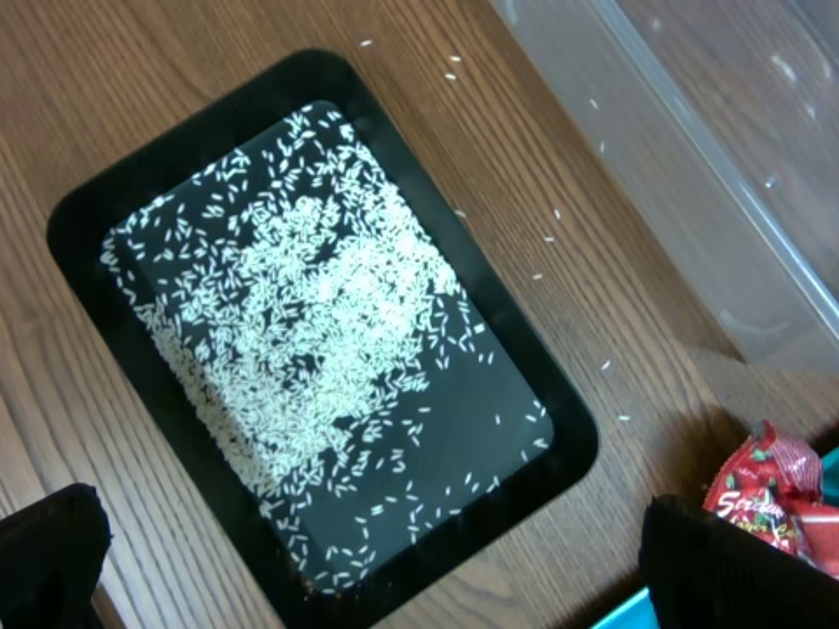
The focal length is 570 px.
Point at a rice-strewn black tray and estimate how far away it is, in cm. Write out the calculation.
Pixel: (507, 383)
Opposite edges: (176, 127), (464, 559)
Span in pixels = √((464 - 176)² + (559 - 127)²) = 519 px
Physical span ≈ 27.8 cm
Distance from the camera = focal length × physical span / span in pixels = 570 × 27.8 / 519 = 30.5 cm
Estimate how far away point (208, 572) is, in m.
0.317
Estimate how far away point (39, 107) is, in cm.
34.0
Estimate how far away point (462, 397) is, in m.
0.325
